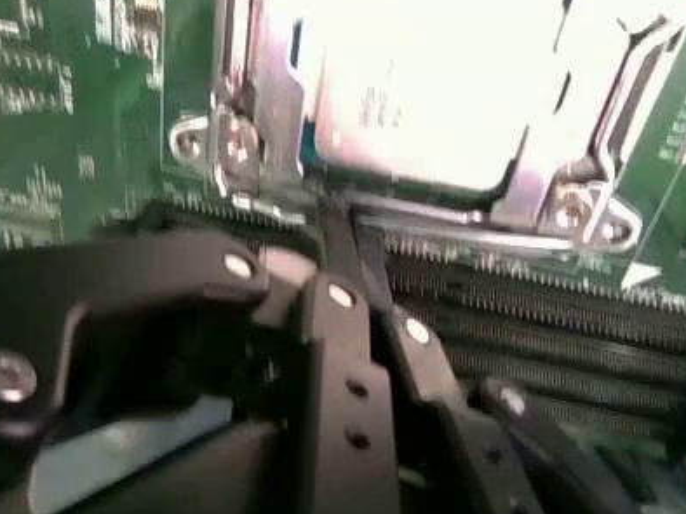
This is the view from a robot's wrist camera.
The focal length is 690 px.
<question>Measure the straight-line distance from the spot at pixel (526, 314) to the spot at pixel (303, 11). Use metres.</question>
<answer>about 0.085m</answer>
<question>Measure the straight-line distance from the spot at pixel (625, 33) to the spot at pixel (94, 368). Use metres.</question>
<answer>about 0.105m</answer>
<question>Measure the straight-line distance from the spot at pixel (241, 480) to the spot at pixel (420, 124). Use metres.</question>
<answer>about 0.083m</answer>
<question>Would you say the spot at pixel (237, 300) or the spot at pixel (625, 33) is farther from the camera?</question>
<answer>the spot at pixel (625, 33)</answer>
<question>How far into the scene is the spot at pixel (94, 368), counting from the camera, in metres?</question>
<answer>about 0.092m</answer>
<question>I'd like the distance from the camera to the spot at pixel (526, 314). Use metres.</question>
<answer>about 0.165m</answer>
<question>Compute the depth of the spot at pixel (303, 11) in camera coordinates. Use metres.</question>
<answer>about 0.129m</answer>
